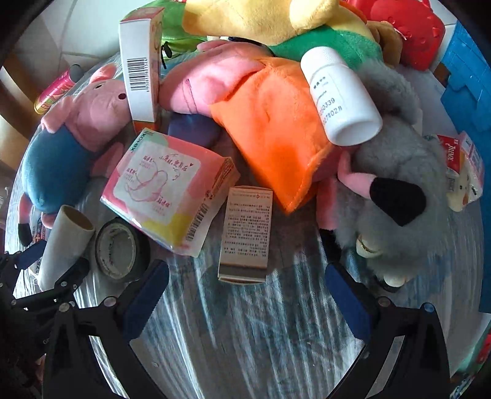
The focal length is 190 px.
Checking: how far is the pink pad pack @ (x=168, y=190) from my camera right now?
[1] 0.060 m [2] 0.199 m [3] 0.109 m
3
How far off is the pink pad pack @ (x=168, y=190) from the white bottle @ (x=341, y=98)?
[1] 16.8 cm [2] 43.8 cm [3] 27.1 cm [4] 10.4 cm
4
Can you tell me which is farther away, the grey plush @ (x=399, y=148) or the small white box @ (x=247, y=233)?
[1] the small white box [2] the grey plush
1
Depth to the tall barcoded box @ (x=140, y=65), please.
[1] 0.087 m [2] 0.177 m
1
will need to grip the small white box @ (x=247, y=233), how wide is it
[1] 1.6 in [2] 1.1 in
2
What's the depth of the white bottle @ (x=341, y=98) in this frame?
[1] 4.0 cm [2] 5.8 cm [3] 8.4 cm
2
